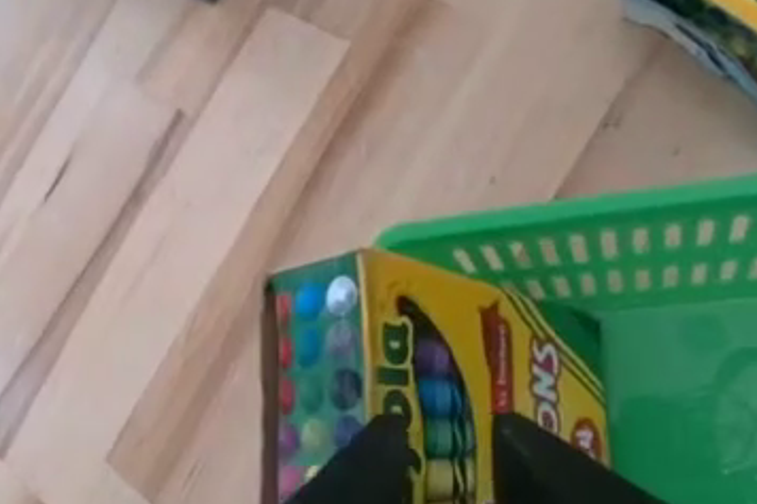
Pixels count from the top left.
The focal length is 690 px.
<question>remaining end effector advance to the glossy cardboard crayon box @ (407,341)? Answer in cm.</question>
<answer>0.8</answer>
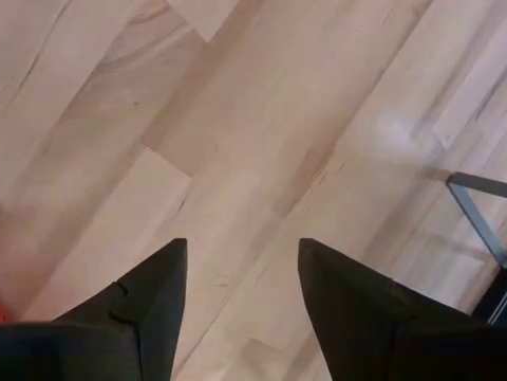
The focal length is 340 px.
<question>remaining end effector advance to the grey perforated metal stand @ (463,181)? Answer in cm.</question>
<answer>26.0</answer>
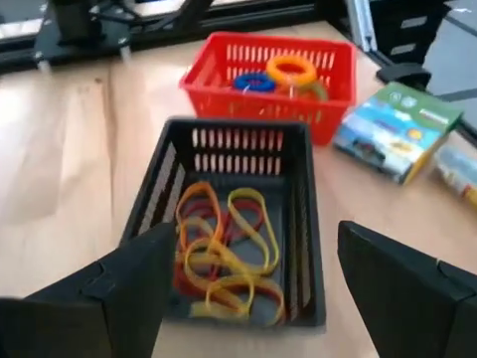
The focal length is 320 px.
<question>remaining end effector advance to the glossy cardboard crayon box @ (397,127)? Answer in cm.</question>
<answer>18.5</answer>
